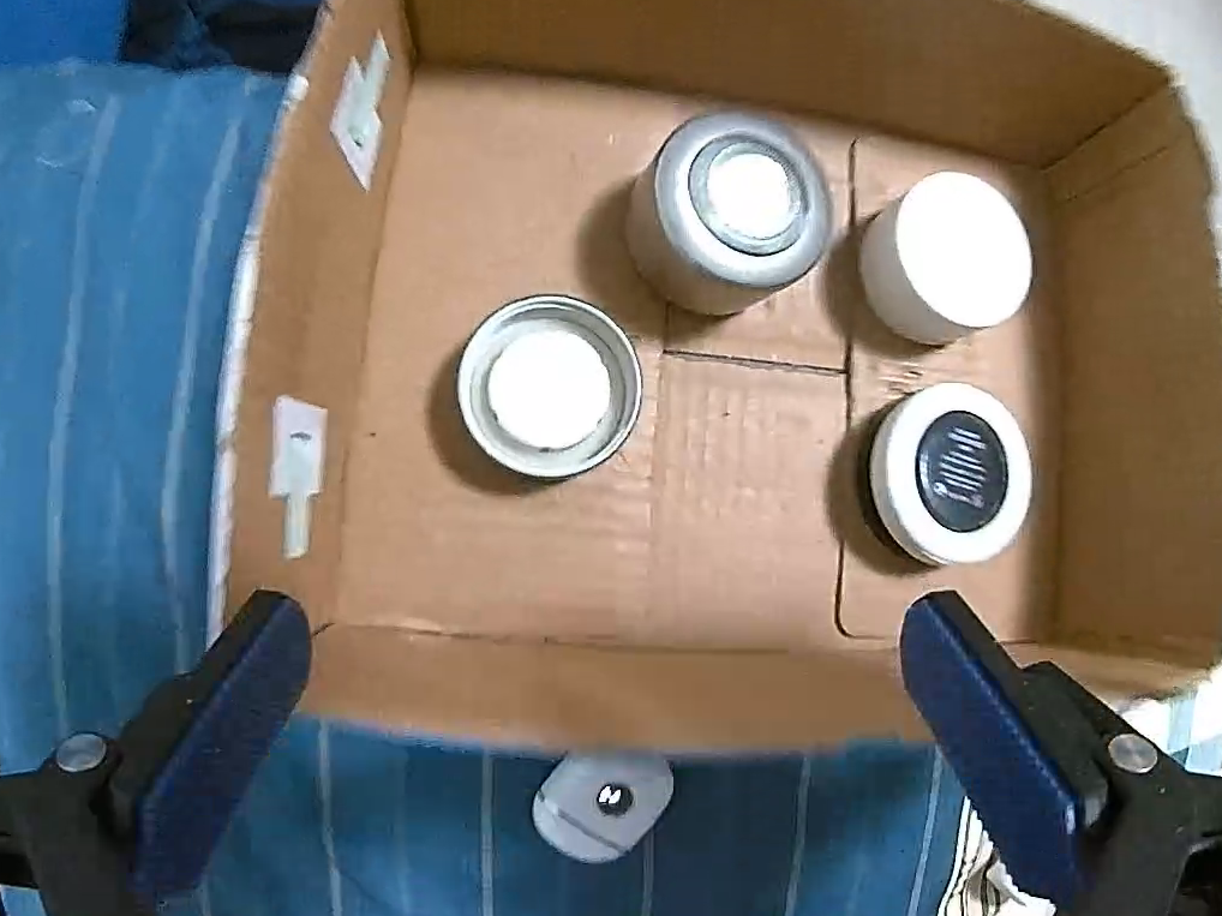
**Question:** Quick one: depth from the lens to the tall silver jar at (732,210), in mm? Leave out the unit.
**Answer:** 257

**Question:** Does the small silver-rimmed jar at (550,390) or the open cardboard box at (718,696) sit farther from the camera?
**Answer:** small silver-rimmed jar

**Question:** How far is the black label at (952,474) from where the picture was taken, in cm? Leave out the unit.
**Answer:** 26.1

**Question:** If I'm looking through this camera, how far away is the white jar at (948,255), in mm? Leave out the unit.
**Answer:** 272

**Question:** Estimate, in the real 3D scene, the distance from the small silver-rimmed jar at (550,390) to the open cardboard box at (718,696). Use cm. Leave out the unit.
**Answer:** 12.0

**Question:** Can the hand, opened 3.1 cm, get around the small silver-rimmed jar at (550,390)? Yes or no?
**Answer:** no

